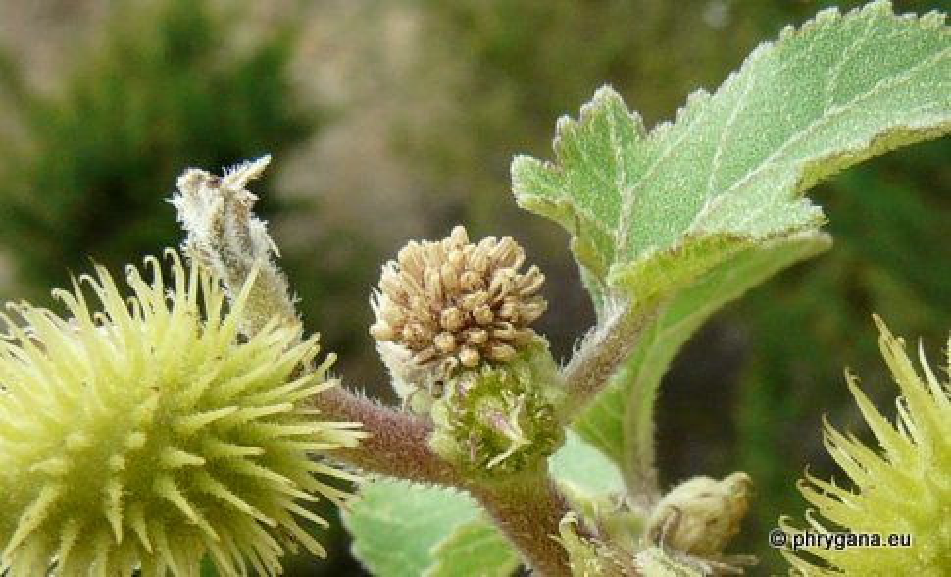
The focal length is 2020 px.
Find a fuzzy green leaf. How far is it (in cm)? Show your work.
Position in the image: (663, 344)
Opposite edges: (597, 446), (802, 232)
Size in pixels = √((802 − 597)² + (446 − 232)²) = 296 px
Real size ≈ 1.6 cm
Distance from the camera = focal length × real size / size in pixels = 2020 × 1.6 / 296 = 10.9 cm
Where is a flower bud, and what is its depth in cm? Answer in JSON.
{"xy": [453, 311], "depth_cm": 9.0}
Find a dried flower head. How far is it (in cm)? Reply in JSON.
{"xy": [234, 240], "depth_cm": 9.2}
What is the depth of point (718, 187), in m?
0.093
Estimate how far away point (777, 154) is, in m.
0.092
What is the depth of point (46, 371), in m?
0.087
